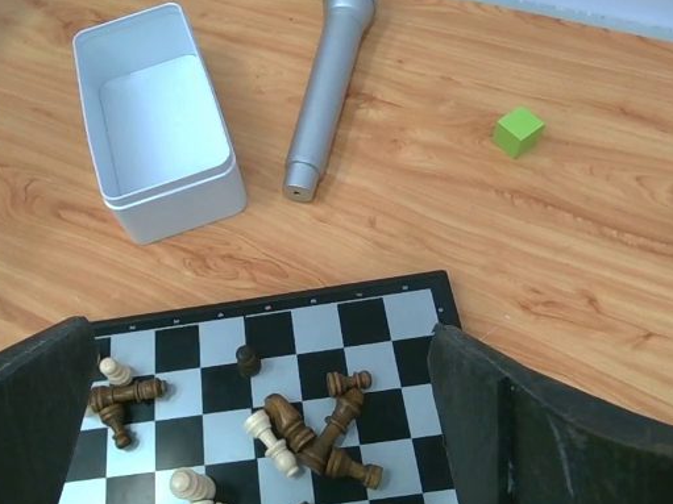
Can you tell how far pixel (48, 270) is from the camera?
16.8 inches.

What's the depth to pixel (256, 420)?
13.3 inches.

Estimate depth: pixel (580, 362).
15.0 inches.

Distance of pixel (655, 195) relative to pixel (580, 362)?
5.9 inches.

